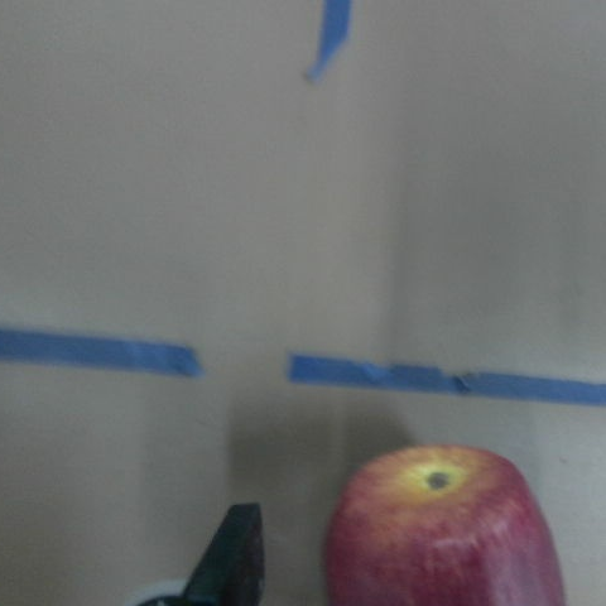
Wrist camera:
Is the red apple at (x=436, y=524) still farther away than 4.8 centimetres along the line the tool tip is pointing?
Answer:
no
